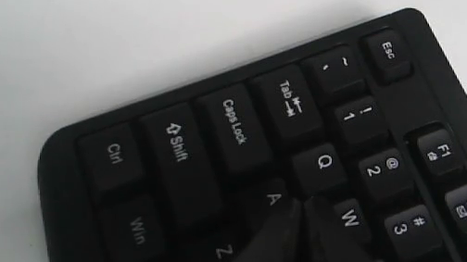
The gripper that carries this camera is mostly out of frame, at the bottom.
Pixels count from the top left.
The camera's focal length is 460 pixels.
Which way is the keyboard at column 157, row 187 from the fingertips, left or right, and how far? left 4.3 centimetres
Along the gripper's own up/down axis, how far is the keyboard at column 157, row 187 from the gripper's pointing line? up 0.8 centimetres
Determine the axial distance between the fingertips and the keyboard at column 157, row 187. approx. 2.4 centimetres
